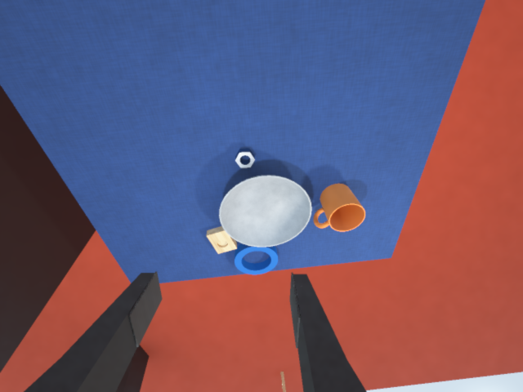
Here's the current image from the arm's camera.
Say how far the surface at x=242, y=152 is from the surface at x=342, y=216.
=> 10.4 in
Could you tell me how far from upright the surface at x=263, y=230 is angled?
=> 48 degrees
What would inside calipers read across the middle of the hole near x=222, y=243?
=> 1.0 in
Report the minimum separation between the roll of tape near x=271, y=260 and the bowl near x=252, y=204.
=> 1.2 in
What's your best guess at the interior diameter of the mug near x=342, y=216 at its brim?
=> 2.7 in
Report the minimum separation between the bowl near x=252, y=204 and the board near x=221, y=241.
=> 1.0 in
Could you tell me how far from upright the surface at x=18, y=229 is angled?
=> 0 degrees
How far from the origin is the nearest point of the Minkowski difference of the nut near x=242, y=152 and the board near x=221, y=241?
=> 6.5 in
